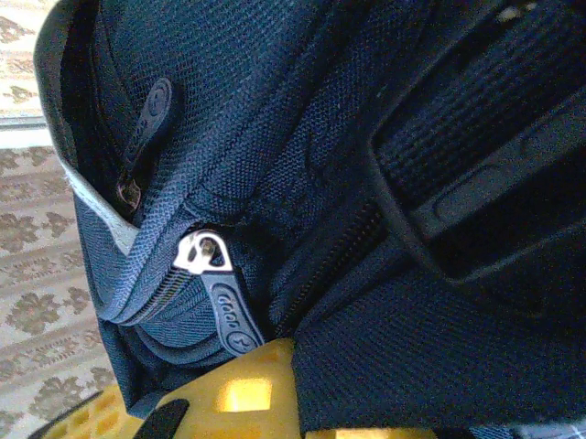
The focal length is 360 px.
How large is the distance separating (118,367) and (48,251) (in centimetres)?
59.5

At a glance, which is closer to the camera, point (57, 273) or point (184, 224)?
point (184, 224)

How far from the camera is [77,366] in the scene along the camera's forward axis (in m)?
0.58

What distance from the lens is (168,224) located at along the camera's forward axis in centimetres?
8.9

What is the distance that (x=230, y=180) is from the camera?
0.274ft

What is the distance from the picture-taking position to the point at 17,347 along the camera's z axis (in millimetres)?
550

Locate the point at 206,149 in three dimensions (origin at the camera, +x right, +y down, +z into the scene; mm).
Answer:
(-20, -16, 80)

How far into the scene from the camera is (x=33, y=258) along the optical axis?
1.960 feet

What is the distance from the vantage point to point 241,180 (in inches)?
3.30

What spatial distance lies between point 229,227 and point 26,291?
65.7 centimetres

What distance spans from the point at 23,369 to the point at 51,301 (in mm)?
106

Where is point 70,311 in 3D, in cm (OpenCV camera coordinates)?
(-38.3, 15.7, 60.1)

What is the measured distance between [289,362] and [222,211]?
38 millimetres

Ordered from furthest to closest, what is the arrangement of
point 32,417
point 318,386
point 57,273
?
1. point 57,273
2. point 32,417
3. point 318,386

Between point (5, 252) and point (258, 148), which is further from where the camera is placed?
point (5, 252)

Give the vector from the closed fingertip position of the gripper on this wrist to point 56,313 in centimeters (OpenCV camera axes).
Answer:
(-40.1, 12.1, 49.6)

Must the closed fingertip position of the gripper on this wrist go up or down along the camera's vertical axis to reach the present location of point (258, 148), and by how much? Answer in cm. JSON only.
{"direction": "up", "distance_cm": 5.1}

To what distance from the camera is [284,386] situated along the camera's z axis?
0.07 m

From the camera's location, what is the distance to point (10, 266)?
578 mm

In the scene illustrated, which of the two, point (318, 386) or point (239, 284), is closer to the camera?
point (318, 386)

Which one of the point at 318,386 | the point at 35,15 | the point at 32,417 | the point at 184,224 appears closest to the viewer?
the point at 318,386

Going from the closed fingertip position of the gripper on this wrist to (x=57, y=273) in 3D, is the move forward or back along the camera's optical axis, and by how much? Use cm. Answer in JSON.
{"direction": "forward", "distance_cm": 51.6}

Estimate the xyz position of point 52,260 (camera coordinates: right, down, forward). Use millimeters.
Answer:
(-420, 71, 611)

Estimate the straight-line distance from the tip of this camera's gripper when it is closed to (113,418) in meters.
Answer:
0.13

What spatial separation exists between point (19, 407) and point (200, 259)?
2.117ft

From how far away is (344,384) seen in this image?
0.06 meters
